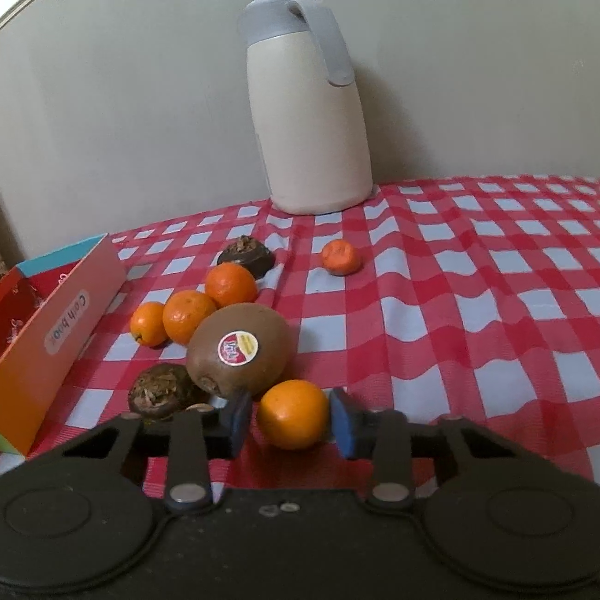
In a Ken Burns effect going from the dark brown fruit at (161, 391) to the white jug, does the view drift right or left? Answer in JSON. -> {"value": "right"}
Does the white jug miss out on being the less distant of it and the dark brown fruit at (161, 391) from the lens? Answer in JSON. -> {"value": "yes"}
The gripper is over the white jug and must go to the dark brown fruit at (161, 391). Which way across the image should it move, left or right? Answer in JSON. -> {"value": "left"}
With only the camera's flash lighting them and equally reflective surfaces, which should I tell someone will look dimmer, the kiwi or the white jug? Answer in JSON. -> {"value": "the white jug"}
